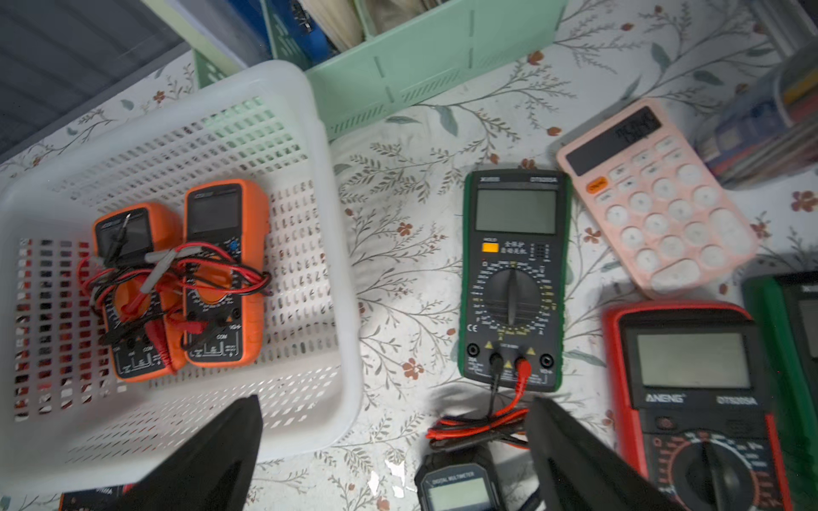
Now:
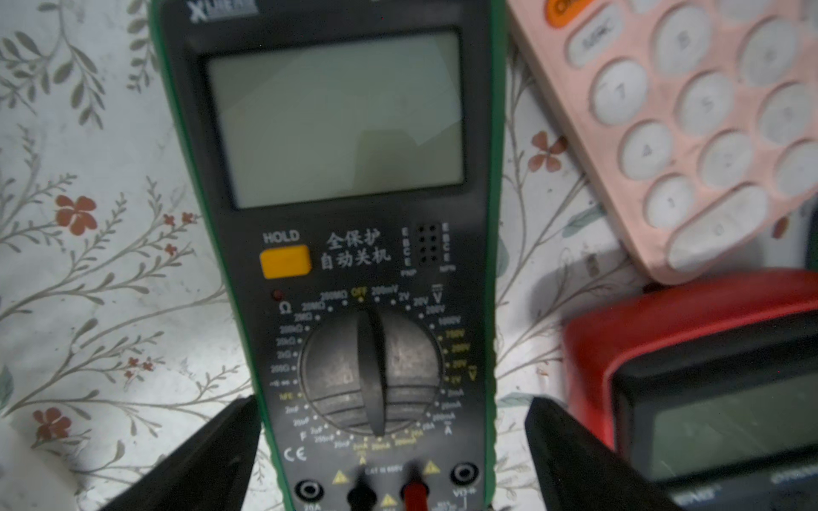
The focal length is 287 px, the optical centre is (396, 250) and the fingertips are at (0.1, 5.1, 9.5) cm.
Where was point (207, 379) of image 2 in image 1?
[426, 304]
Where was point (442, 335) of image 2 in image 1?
[542, 286]
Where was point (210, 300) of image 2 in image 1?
[440, 269]
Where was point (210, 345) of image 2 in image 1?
[433, 289]
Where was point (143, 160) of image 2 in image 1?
[434, 215]
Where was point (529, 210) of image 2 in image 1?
[584, 257]
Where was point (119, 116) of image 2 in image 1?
[431, 201]
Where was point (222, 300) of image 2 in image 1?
[445, 270]
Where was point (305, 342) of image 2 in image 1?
[488, 278]
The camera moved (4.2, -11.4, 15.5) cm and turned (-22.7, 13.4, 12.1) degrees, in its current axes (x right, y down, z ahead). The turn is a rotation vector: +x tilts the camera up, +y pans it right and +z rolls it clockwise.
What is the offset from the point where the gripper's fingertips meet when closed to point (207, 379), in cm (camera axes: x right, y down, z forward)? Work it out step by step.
Same point in image 1: (426, 304)
Lens distortion: small
Without the rotation = (426, 304) rotated by (22.7, -13.4, -12.1) degrees = (357, 189)
Parallax in y = 189 - 379 = -190 px
Pixels from centre = 189 - 250 = -61 px
Depth = (focal length × move down - pixels from centre × move ahead) / parallax = (287 × (-11.4) - (-61) × 15.5) / (-190) = (-3271.8 - (-945.5)) / (-190) = -2326.3 / (-190) = 12.2 cm
Right of the camera ≈ -8.0 cm
Down from the camera ≈ 5.1 cm
Offset = (right, down, depth) - fingertips = (-8.0, 5.1, 12.2) - (0.1, 5.1, 9.5) = (-8.1, 0.0, 2.7) cm
Would closing now pinch that exact spot? no
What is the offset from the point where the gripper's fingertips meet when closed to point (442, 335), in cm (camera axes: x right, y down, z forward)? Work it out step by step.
Same point in image 1: (542, 286)
Lens distortion: small
Without the rotation = (542, 286) rotated by (22.7, -13.4, -12.1) degrees = (462, 148)
Parallax in y = 148 - 335 = -187 px
Pixels from centre = 148 - 250 = -102 px
Depth = (focal length × move down - pixels from centre × move ahead) / parallax = (287 × (-11.4) - (-102) × 15.5) / (-187) = (-3271.8 - (-1581)) / (-187) = -1690.8 / (-187) = 9.0 cm
Right of the camera ≈ 1.5 cm
Down from the camera ≈ 2.5 cm
Offset = (right, down, depth) - fingertips = (1.5, 2.5, 9.0) - (0.1, 5.1, 9.5) = (1.4, -2.6, -0.5) cm
Would closing now pinch that exact spot? no
